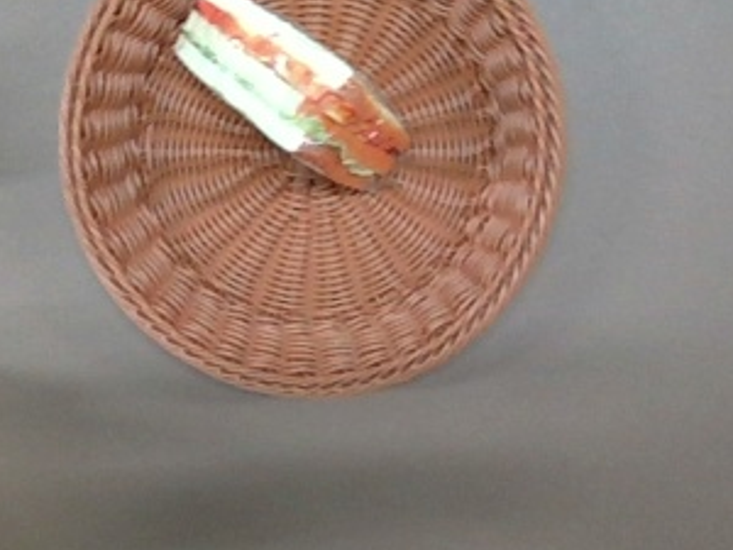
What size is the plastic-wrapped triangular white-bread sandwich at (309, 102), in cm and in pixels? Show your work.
Actual size ~ 14.6 cm
Opposite edges: (190, 15), (391, 162)
Size in the image = sqrt((391 - 190)**2 + (162 - 15)**2) = 249 px
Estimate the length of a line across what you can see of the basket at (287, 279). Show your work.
Actual size ~ 28.9 cm
Opposite edges: (62, 136), (563, 136)
Size in the image = 563 - 62 = 501 px
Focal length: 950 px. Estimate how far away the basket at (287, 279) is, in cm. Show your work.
Distance = focal length * actual size / size in the image = 950 * 28.9 / 501 = 54.8 cm
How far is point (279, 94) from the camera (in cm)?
48.0
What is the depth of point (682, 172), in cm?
60.1
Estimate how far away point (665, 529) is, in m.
0.66
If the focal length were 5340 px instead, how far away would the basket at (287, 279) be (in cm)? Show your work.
Distance = focal length * actual size / size in the image = 5340 * 28.9 / 501 = 308.0 cm
